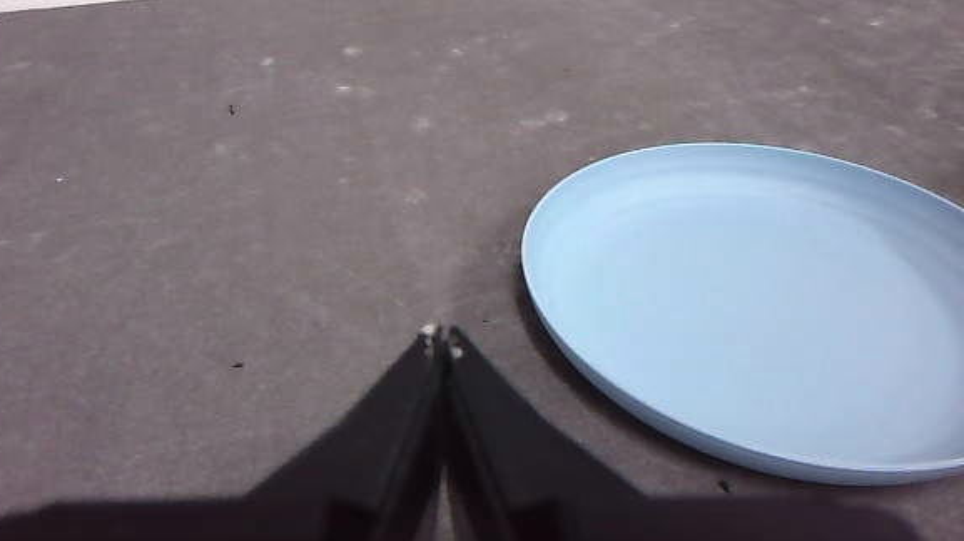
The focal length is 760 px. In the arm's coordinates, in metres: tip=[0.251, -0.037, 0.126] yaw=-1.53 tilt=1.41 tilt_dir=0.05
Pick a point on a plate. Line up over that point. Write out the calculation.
Plate: at (747, 301)
Going straight down, the gripper lands: below the image
Gap right in the image ≈ 0.124 m
Gap up in the image ≈ 0.155 m
Image right, in the arm's axes = (cos(yaw), sin(yaw)) = (cos(-1.53), sin(-1.53)) = (0.041, -0.999)
Image up, in the arm's axes = (-sin(yaw), cos(yaw)) = (0.999, 0.041)
Move = gap right × image right + gap up × image up = 0.124 × (0.041, -0.999) + 0.155 × (0.999, 0.041) = (0.160, -0.118) m
Goal = tip + move = (0.251, -0.037) + (0.160, -0.118) = (0.411, -0.155) m
Distance to move = √(0.160² + (-0.118)²) = 0.199 m
Lined up before moving (within 0.02 m)? 0.199 ≥ 0.02, so no
